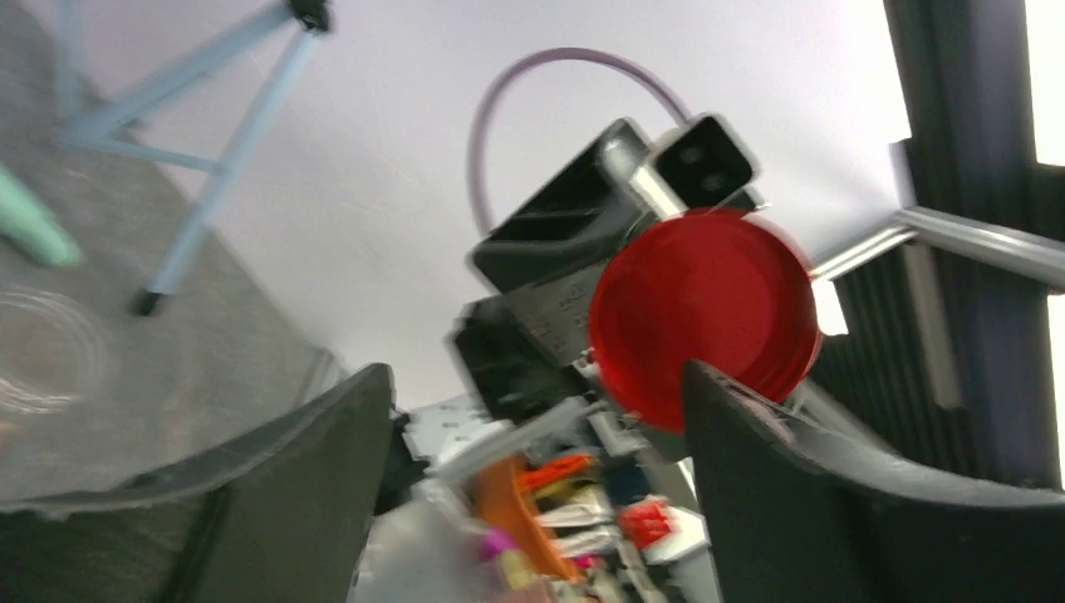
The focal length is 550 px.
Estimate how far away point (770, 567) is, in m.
0.092
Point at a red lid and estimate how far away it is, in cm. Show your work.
Pixel: (703, 294)
Endpoints: (594, 351), (809, 284)
Span in pixels = sqrt((809 - 594)^2 + (351 - 284)^2) = 225 px
Physical span ≈ 6.3 cm
Distance from the camera = focal length * physical span / span in pixels = 550 * 6.3 / 225 = 15.4 cm
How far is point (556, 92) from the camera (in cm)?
75.1
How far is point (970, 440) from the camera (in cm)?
293.7
